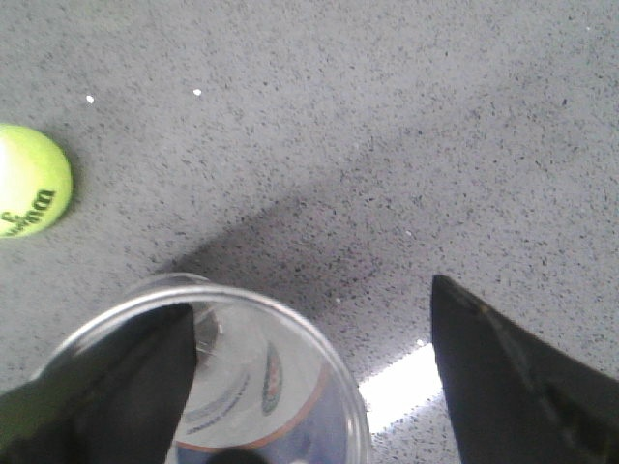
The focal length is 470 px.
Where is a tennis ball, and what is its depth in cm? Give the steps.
Location: (35, 169)
Edge pixels: (36, 130), (36, 231)
Apparent span = 231 - 130 = 101 px
Actual span ≈ 6.0 cm
Depth = focal length · actual span / apparent span = 470 · 6.0 / 101 = 27.9 cm
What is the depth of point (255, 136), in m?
0.33
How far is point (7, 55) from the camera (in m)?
0.34
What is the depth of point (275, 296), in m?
0.31
